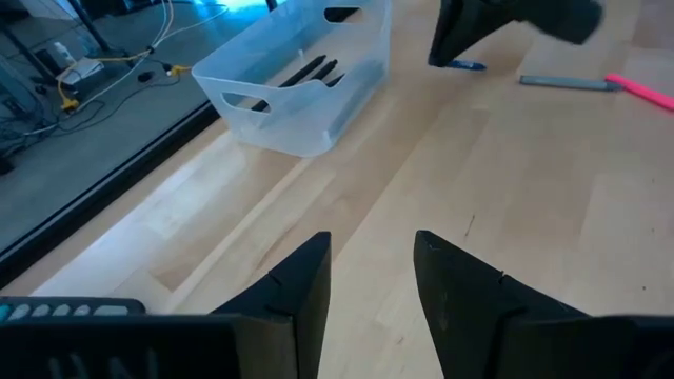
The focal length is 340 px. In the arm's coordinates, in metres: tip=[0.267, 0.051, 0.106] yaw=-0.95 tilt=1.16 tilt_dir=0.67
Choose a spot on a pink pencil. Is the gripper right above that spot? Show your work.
Pink pencil: pixel (642, 91)
Going straight down, the gripper lands at: (383, 377)
Error right in the image ≈ 0.258 m
Error up in the image ≈ 0.223 m
Image right, in the arm's axes = (cos(yaw), sin(yaw)) = (cos(-0.95), sin(-0.95)) = (0.582, -0.813)
Image up, in the arm's axes = (-sin(yaw), cos(yaw)) = (0.813, 0.582)
Move = error right × image right + error up × image up = 0.258 × (0.582, -0.813) + 0.223 × (0.813, 0.582) = (0.331, -0.080) m
Target = tip + move = (0.267, 0.051) + (0.331, -0.080) = (0.598, -0.029) m
Length of the move = √(0.331² + (-0.080)²) = 0.341 m
Lined up (within 0.02 m)? 0.341 ≥ 0.02, so no
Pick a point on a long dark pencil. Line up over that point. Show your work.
Long dark pencil: pixel (314, 63)
Going straight down, the gripper lands at: (383, 377)
Error right in the image ≈ -0.055 m
Error up in the image ≈ 0.368 m
Image right, in the arm's axes = (cos(yaw), sin(yaw)) = (cos(-0.95), sin(-0.95)) = (0.582, -0.813)
Image up, in the arm's axes = (-sin(yaw), cos(yaw)) = (0.813, 0.582)
Move = error right × image right + error up × image up = -0.055 × (0.582, -0.813) + 0.368 × (0.813, 0.582) = (0.267, 0.259) m
Target = tip + move = (0.267, 0.051) + (0.267, 0.259) = (0.534, 0.310) m
Length of the move = √(0.267² + 0.259²) = 0.372 m
Lined up to begin with (within 0.02 m)? 0.372 ≥ 0.02, so no
